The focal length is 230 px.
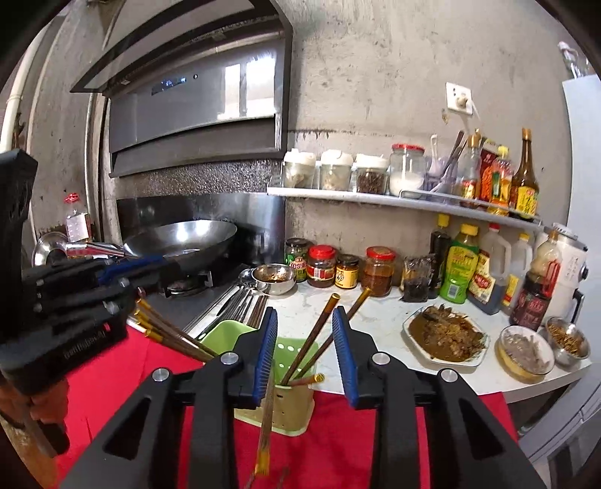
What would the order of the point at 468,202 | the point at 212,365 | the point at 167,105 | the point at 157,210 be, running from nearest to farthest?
the point at 212,365
the point at 468,202
the point at 167,105
the point at 157,210

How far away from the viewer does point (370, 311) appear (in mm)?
579

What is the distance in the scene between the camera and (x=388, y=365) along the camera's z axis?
2.92 inches

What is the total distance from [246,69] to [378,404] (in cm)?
77.9

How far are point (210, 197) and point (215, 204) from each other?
0.032 m

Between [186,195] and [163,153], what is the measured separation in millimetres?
198

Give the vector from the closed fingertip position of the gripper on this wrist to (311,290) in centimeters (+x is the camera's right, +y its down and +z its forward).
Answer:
(2.3, 6.1, 55.0)

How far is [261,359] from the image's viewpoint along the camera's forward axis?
0.084 metres

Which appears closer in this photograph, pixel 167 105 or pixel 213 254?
pixel 213 254

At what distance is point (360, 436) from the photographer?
0.840 ft

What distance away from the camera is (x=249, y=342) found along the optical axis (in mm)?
94

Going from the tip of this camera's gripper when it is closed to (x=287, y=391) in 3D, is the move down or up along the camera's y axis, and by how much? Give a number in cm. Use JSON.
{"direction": "down", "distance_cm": 10.6}

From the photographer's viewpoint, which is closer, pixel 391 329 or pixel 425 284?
pixel 391 329

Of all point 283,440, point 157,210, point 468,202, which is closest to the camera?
point 283,440

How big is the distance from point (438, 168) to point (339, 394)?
0.547 meters

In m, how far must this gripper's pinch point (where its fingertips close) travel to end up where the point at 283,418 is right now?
0.212

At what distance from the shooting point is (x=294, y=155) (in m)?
0.539

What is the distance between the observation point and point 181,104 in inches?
23.17

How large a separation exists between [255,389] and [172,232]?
797 millimetres

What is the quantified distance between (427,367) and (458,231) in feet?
1.341

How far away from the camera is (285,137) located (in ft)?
2.009

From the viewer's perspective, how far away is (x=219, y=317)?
0.526m

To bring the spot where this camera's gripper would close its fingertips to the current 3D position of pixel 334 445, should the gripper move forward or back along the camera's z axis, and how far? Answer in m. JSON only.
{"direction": "forward", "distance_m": 0.115}

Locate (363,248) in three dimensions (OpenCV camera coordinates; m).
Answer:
(0.184, -0.026, 0.693)

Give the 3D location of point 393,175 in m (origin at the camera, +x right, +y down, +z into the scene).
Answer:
(0.223, -0.202, 0.516)

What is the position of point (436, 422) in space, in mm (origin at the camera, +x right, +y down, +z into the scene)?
(45, 56, 53)

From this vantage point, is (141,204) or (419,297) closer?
(419,297)
